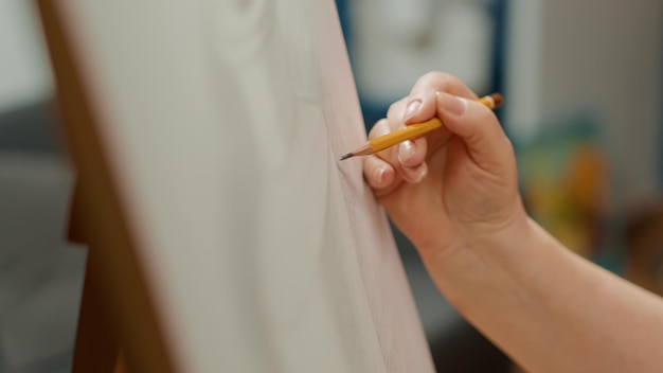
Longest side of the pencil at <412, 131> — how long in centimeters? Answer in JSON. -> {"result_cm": 11.3}
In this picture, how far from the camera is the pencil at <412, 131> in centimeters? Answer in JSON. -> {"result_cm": 68.4}
